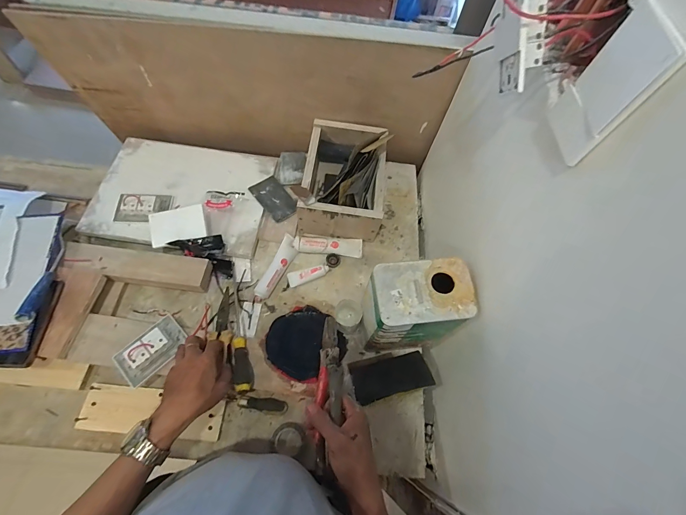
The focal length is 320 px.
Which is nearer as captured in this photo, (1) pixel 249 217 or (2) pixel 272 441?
(2) pixel 272 441

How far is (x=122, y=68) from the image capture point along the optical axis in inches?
29.59

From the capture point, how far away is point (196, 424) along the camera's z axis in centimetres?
59.3

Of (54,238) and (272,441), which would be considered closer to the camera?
(272,441)

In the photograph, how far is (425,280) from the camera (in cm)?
52.8

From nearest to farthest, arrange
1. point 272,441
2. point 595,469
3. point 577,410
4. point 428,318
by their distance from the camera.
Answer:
point 595,469
point 577,410
point 428,318
point 272,441

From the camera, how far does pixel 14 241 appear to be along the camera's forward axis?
0.65 m

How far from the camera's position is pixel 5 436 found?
606 millimetres

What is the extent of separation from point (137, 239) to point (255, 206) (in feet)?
0.91

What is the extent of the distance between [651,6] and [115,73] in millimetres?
971

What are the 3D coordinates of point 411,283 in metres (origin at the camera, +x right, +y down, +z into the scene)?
(0.114, 0.042, 0.527)

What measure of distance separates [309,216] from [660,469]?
0.65 m

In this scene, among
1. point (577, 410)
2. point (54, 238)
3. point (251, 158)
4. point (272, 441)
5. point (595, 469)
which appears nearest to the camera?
point (595, 469)

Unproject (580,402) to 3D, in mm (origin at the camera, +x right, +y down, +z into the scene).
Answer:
(278, 170, 374)

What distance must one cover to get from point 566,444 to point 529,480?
6.9 cm

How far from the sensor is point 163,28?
67.4 cm

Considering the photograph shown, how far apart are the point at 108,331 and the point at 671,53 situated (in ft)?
2.85

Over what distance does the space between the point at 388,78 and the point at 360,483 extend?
0.77 metres

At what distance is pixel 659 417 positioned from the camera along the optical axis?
30.2 centimetres

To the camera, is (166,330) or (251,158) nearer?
(166,330)

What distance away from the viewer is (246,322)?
2.302 feet

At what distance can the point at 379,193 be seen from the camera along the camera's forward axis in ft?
2.47

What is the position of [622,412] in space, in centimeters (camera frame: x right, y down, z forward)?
(29.3, 16.3, 33.5)
